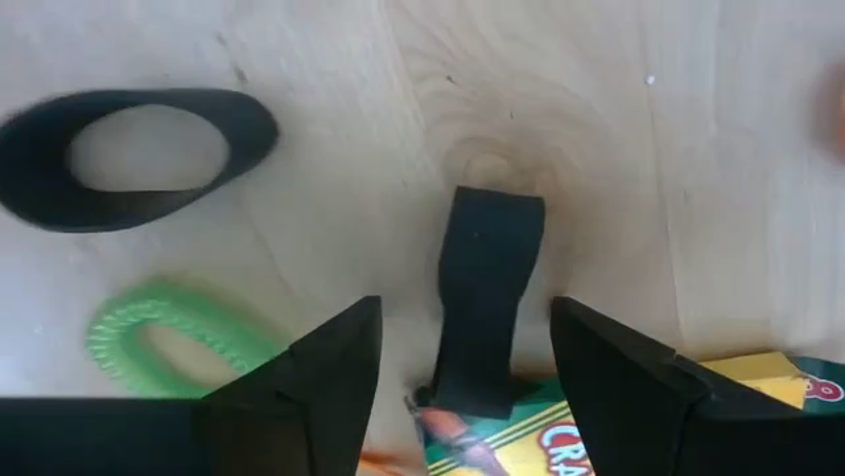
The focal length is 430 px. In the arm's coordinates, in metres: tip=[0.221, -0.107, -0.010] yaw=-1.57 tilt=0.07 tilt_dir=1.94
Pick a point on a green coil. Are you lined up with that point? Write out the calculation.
Green coil: at (168, 340)
Spot straight below the gripper: (466, 316)
Gap right in the image ≈ -0.083 m
Gap up in the image ≈ -0.011 m
Image right, in the arm's axes = (cos(yaw), sin(yaw)) = (cos(-1.57), sin(-1.57)) = (0.001, -1.000)
Image up, in the arm's axes = (-sin(yaw), cos(yaw)) = (1.000, 0.001)
Move = gap right × image right + gap up × image up = -0.083 × (0.001, -1.000) + (-0.011) × (1.000, 0.001) = (-0.011, 0.083) m
New position = tip + move = (0.221, -0.107) + (-0.011, 0.083) = (0.210, -0.024) m
Distance to move = √((-0.011)² + 0.083²) = 0.084 m
Lined up (within 0.02 m)? 0.084 ≥ 0.02, so no
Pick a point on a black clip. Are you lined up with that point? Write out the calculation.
Black clip: at (482, 303)
Spot straight below the gripper: (466, 316)
Gap right in the image ≈ 0.003 m
Gap up in the image ≈ 0.014 m
Image right, in the arm's axes = (cos(yaw), sin(yaw)) = (cos(-1.57), sin(-1.57)) = (0.001, -1.000)
Image up, in the arm's axes = (-sin(yaw), cos(yaw)) = (1.000, 0.001)
Move = gap right × image right + gap up × image up = 0.003 × (0.001, -1.000) + 0.014 × (1.000, 0.001) = (0.014, -0.003) m
New position = tip + move = (0.221, -0.107) + (0.014, -0.003) = (0.235, -0.110) m
Distance to move = √(0.014² + (-0.003)²) = 0.014 m
Lined up (within 0.02 m)? 0.014 < 0.02, so yes
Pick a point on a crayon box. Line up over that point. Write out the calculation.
Crayon box: at (539, 447)
Spot straight below the gripper: (466, 316)
Gap right in the image ≈ 0.021 m
Gap up in the image ≈ -0.035 m
Image right, in the arm's axes = (cos(yaw), sin(yaw)) = (cos(-1.57), sin(-1.57)) = (0.001, -1.000)
Image up, in the arm's axes = (-sin(yaw), cos(yaw)) = (1.000, 0.001)
Move = gap right × image right + gap up × image up = 0.021 × (0.001, -1.000) + (-0.035) × (1.000, 0.001) = (-0.035, -0.021) m
New position = tip + move = (0.221, -0.107) + (-0.035, -0.021) = (0.186, -0.128) m
Distance to move = √((-0.035)² + (-0.021)²) = 0.041 m
Lined up to begin with (within 0.02 m)? 0.041 ≥ 0.02, so no
